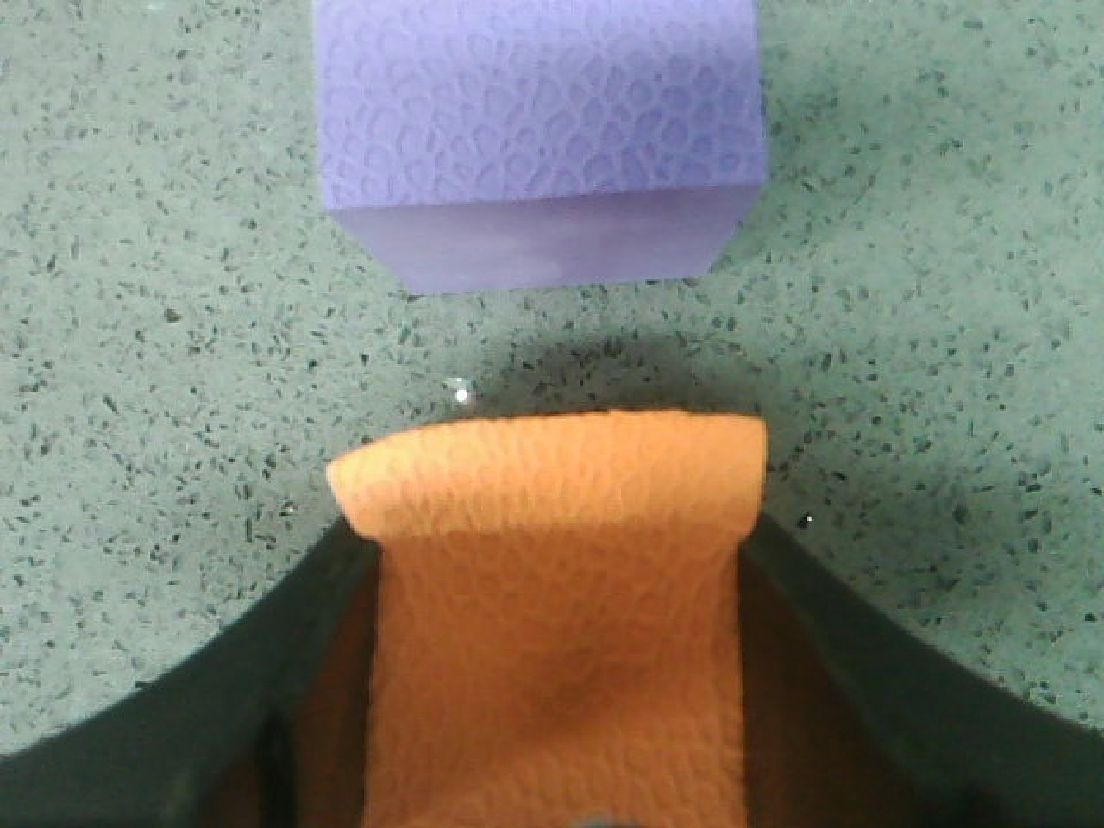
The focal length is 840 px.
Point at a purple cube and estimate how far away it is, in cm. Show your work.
Position in the image: (539, 130)
Endpoints: (319, 146), (765, 146)
Apparent size = 765 - 319 = 446 px
Real size ~ 6.0 cm
Distance = focal length * real size / apparent size = 840 * 6.0 / 446 = 11.3 cm
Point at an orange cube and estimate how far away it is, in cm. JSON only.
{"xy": [552, 656], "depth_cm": 10.3}
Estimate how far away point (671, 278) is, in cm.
17.0
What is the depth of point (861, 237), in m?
0.169
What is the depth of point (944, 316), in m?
0.167
